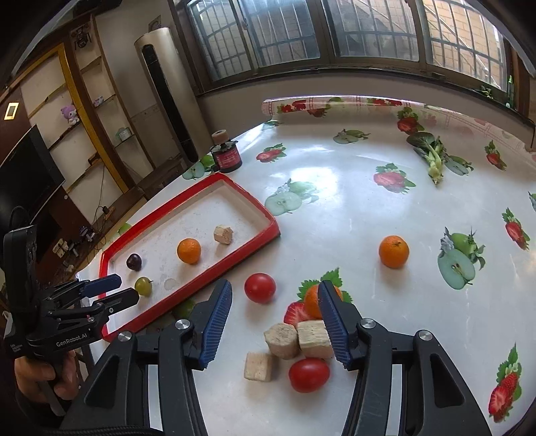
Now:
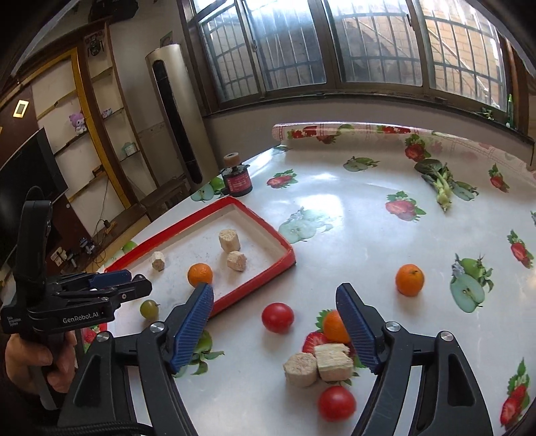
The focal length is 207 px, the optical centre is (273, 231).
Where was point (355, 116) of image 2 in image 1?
[349, 90]
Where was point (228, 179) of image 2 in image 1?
[217, 156]
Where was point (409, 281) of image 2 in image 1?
[393, 253]
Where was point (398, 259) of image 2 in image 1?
[383, 231]
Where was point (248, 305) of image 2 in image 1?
[234, 276]
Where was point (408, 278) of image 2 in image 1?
[392, 250]
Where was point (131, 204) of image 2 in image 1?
[129, 187]
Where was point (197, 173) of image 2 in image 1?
[193, 152]
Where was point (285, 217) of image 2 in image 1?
[272, 190]
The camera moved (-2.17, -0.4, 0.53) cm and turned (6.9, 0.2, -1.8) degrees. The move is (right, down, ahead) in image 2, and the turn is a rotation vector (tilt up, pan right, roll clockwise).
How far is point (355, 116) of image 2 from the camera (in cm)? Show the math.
In image 1: (349, 90)
Lens distortion: too large to triangulate
Estimated depth: about 108.3 cm
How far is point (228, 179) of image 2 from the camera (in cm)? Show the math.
In image 1: (217, 156)
Lens distortion: small
Corrected for the turn = (217, 156) rotated by (-6.9, -0.2, 1.8) degrees = (220, 181)
Shift in x = 220 - 228 = -8 px, too small to triangulate
Estimated depth: about 42.1 cm
